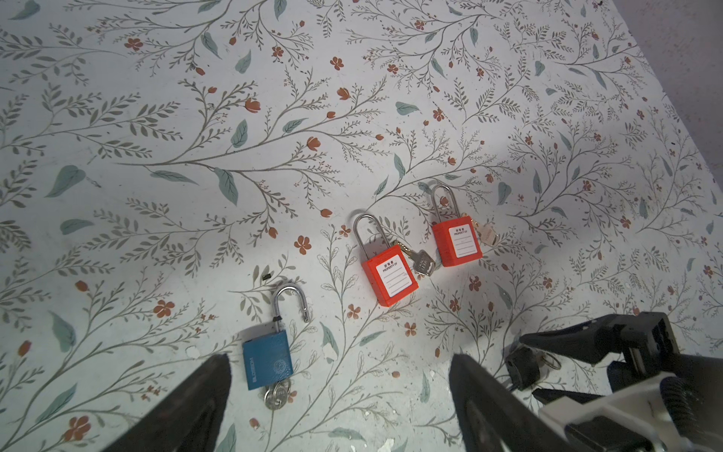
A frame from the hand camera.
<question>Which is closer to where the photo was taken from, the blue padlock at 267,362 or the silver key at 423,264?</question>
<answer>blue padlock</answer>
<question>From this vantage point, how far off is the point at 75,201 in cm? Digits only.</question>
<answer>21.6</answer>
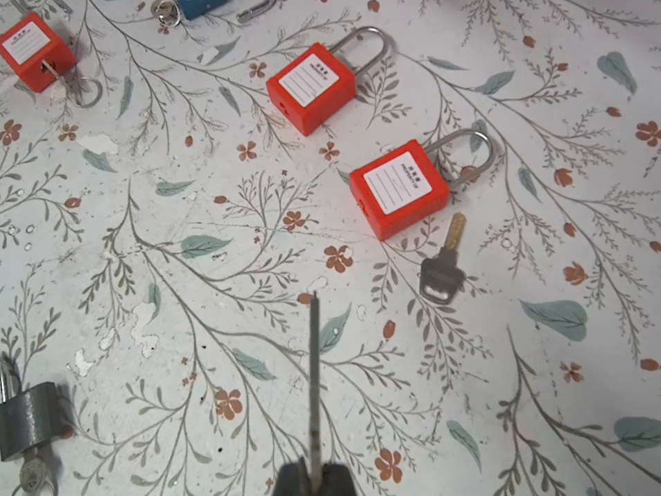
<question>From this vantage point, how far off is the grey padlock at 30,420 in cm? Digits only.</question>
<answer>24.6</answer>
